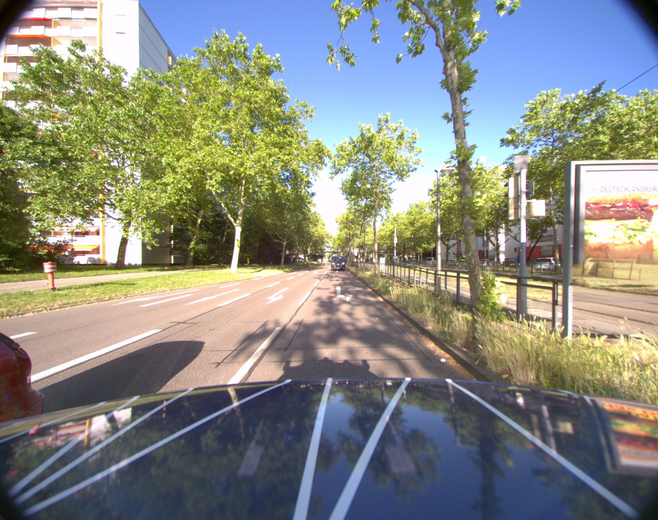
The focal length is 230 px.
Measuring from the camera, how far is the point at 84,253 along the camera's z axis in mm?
35430

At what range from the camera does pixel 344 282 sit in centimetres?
1659

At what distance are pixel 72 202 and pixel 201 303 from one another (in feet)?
43.4

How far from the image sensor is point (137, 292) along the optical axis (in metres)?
11.6

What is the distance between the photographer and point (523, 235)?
5485mm

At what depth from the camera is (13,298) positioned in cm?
873

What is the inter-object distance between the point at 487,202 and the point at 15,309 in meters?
14.1

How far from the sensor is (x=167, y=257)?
4098 cm

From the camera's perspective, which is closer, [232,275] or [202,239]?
[232,275]

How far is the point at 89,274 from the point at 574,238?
80.8 feet

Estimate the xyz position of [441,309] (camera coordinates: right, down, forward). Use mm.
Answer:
(3149, 1337, 6566)

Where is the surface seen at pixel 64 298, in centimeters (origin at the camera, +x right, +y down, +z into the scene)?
(-1073, 145, 931)

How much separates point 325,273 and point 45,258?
2325 cm

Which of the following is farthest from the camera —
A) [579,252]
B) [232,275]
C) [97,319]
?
[232,275]

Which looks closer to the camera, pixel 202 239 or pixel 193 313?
pixel 193 313

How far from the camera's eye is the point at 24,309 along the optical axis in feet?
25.8

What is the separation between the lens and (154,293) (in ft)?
40.0

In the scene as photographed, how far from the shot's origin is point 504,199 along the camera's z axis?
29.1 meters

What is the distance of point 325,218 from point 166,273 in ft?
204

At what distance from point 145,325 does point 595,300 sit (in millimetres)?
9584

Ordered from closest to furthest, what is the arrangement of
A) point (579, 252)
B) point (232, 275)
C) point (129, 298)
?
point (579, 252) → point (129, 298) → point (232, 275)

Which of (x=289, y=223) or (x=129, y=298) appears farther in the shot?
(x=289, y=223)

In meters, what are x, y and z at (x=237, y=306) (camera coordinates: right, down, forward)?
(-3.64, 1.72, 9.10)
